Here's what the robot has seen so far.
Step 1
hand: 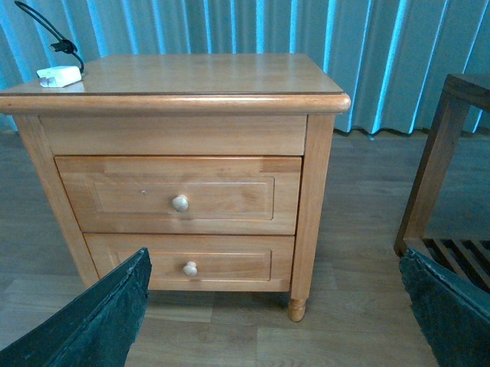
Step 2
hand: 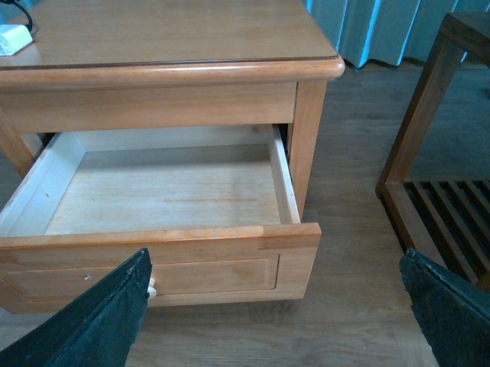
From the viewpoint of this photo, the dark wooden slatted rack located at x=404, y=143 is 70.6 cm away.
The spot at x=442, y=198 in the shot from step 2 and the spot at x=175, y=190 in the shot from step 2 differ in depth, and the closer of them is the spot at x=175, y=190 in the shot from step 2.
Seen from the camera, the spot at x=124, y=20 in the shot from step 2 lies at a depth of 45.9 cm.
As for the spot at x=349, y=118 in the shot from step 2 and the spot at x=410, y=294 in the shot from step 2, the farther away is the spot at x=349, y=118 in the shot from step 2.
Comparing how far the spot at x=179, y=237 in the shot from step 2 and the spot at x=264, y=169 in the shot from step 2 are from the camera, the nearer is the spot at x=179, y=237 in the shot from step 2.
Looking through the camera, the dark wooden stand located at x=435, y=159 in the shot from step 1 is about 64.7 cm away.
